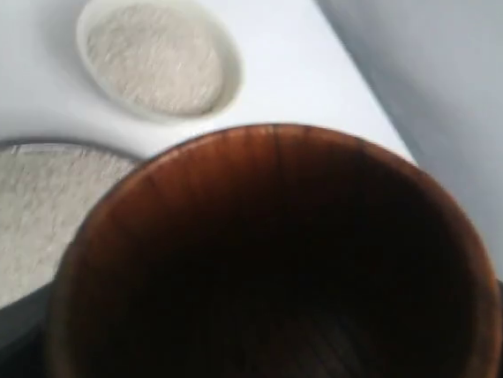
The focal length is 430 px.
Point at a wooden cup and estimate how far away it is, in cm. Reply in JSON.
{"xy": [279, 179], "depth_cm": 10.0}
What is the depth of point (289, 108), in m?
0.432
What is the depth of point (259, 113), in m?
0.412
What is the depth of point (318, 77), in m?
0.468
